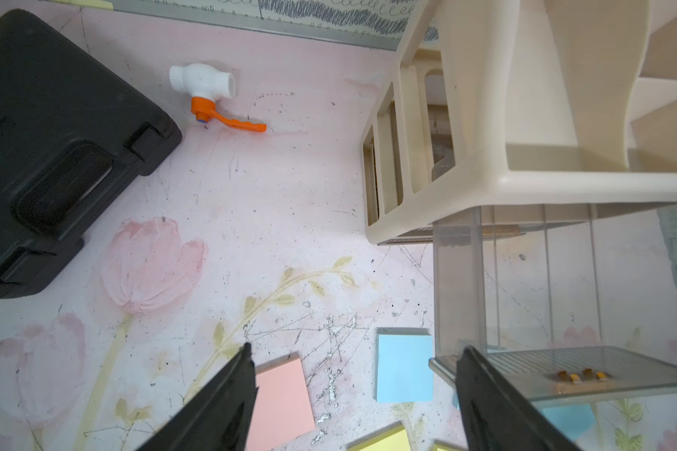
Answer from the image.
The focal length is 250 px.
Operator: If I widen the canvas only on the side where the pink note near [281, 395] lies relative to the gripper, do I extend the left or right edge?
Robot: left
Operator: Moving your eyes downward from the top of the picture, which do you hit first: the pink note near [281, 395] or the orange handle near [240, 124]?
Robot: the orange handle
